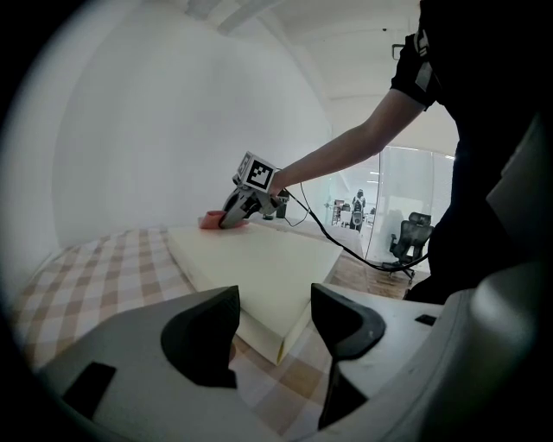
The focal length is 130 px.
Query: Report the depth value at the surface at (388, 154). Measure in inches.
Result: 77.0
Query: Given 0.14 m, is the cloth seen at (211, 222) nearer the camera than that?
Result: No.
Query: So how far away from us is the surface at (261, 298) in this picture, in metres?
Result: 0.101
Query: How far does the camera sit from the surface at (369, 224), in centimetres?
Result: 236.0
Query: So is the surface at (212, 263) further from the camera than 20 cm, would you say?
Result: No.
